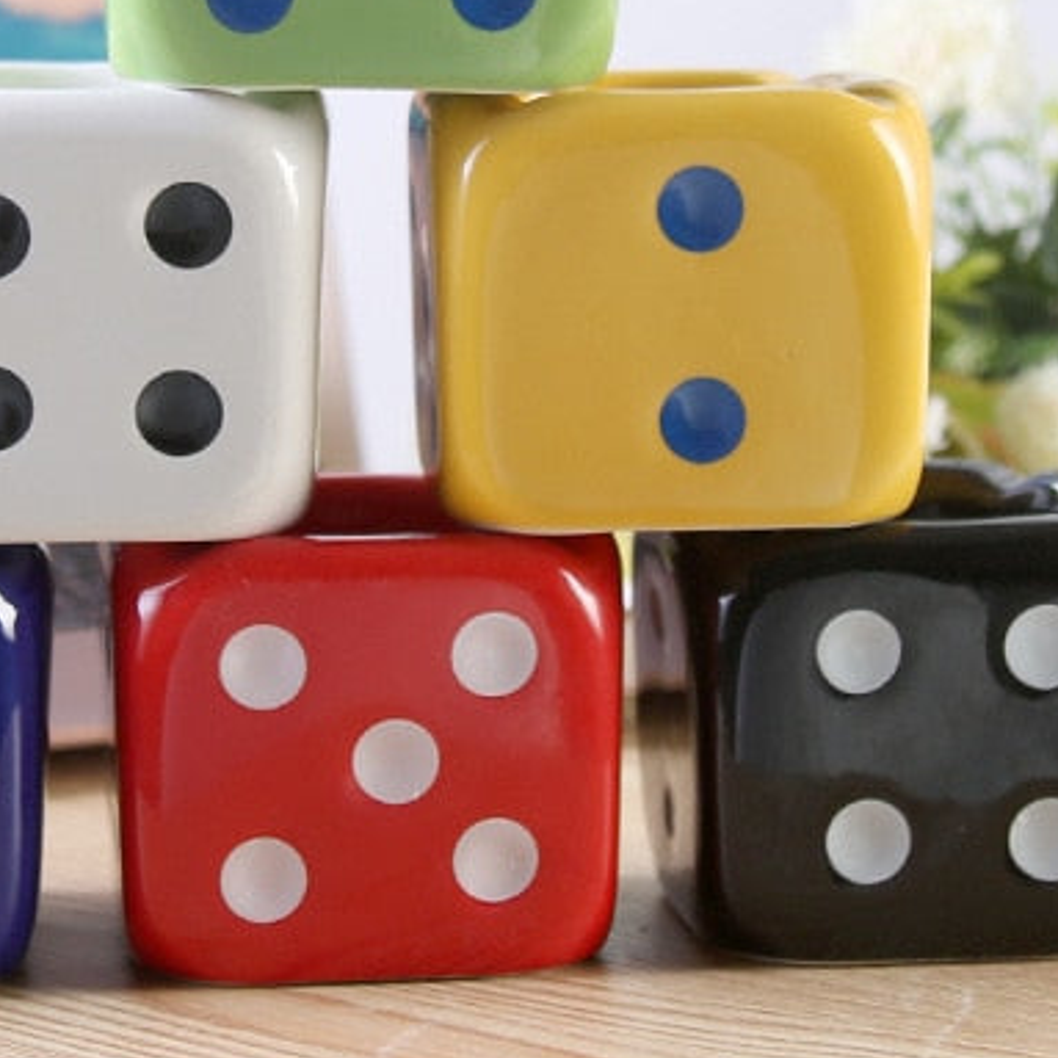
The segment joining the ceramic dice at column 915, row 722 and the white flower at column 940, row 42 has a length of 32.1 cm.
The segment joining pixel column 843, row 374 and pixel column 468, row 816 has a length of 10.6 cm.
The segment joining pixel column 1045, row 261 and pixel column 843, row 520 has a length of 28.0 cm.
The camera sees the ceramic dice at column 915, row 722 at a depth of 81.5 cm.
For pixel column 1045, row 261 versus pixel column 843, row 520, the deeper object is pixel column 1045, row 261.
